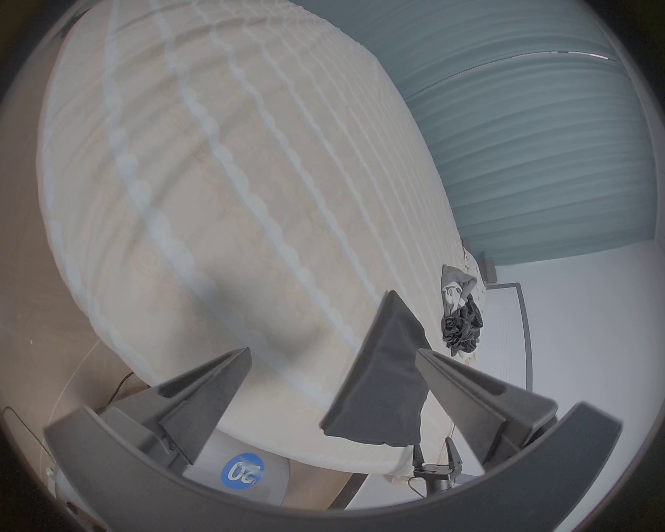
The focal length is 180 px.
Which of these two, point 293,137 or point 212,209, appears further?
point 293,137

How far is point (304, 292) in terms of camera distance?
17.6 centimetres

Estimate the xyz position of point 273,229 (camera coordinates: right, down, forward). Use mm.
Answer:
(-53, -34, 160)

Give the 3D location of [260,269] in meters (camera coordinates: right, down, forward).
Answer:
(-0.060, 0.003, 0.146)

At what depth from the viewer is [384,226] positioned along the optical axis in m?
0.309

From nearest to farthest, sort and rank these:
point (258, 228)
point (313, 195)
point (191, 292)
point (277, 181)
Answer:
point (191, 292)
point (258, 228)
point (277, 181)
point (313, 195)

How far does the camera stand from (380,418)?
0.695ft

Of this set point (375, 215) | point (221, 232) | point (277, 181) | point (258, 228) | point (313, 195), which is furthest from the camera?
point (375, 215)

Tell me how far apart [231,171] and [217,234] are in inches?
2.36

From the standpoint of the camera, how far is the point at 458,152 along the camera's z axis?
3.456 feet

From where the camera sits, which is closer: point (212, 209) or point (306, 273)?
point (212, 209)

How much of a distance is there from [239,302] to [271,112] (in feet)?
0.706

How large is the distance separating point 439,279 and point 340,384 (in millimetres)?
514

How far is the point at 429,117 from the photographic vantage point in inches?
39.66

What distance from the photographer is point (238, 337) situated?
123 millimetres

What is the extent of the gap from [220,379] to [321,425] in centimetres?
16.6

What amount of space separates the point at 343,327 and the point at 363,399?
0.099 meters

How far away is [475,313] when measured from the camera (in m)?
0.562

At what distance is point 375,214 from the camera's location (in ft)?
0.961

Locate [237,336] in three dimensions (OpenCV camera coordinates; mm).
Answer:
(-71, 54, 123)

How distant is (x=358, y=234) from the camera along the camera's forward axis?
0.253m

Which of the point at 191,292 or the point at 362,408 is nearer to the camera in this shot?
the point at 191,292

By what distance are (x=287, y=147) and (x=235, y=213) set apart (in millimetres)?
109
